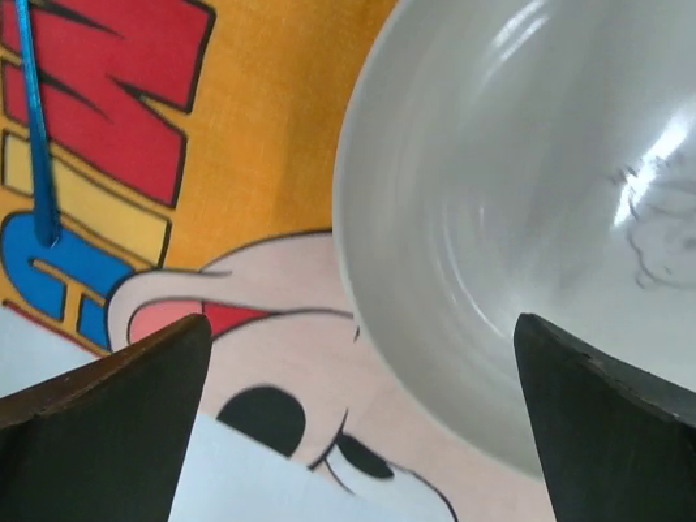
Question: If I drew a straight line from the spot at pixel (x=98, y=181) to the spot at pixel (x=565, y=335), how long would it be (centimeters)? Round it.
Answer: That's roughly 17 cm.

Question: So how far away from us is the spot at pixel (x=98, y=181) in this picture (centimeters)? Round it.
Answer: It's 20 cm away.

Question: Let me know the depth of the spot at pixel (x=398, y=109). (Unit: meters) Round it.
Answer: Close to 0.14 m.

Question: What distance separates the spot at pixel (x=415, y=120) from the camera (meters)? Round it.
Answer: It's roughly 0.14 m from the lens.

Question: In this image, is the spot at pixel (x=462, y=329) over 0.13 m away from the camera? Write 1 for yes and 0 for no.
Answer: 1

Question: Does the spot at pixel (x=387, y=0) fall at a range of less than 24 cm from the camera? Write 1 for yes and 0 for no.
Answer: 1

